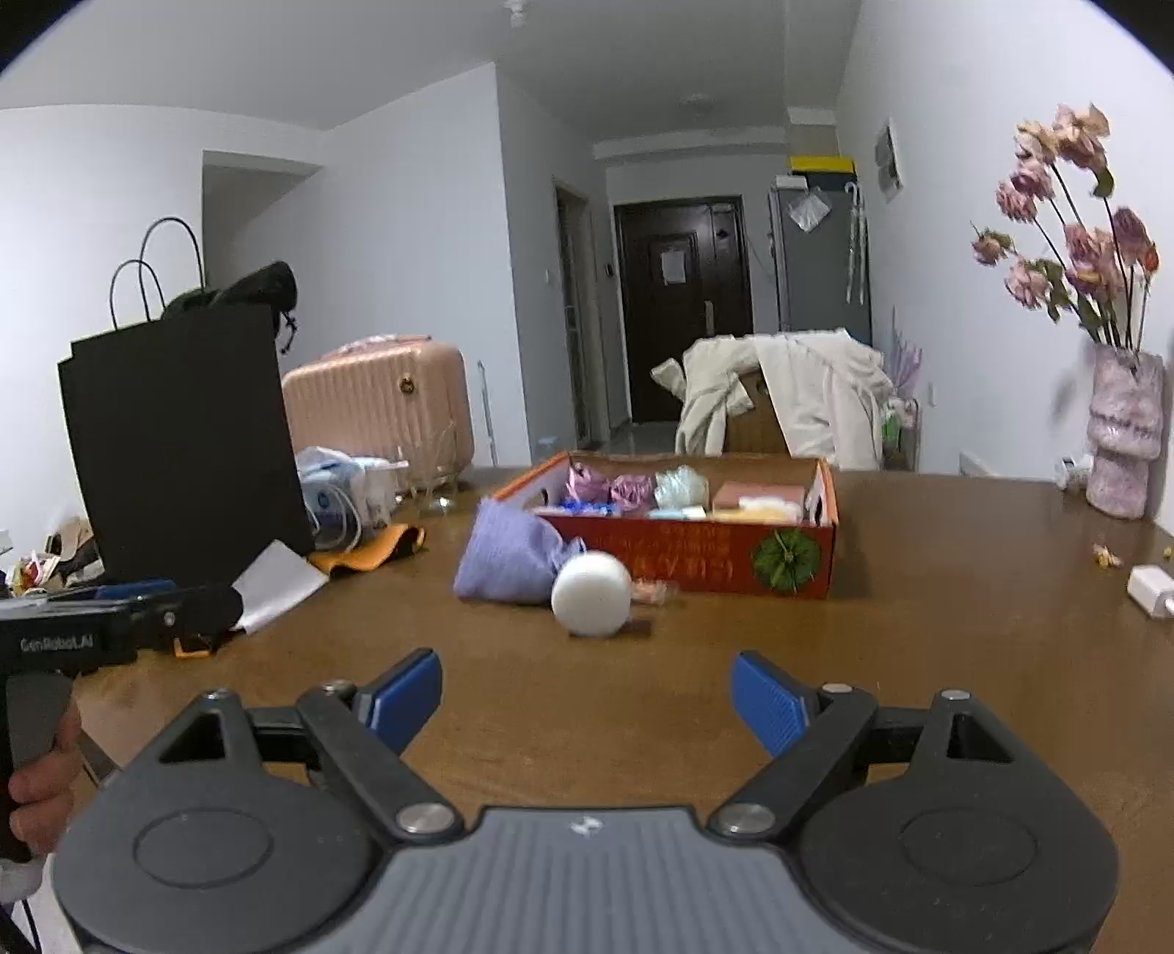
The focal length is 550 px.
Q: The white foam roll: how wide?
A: 5.9 cm.
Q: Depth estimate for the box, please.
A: 44.9 cm.
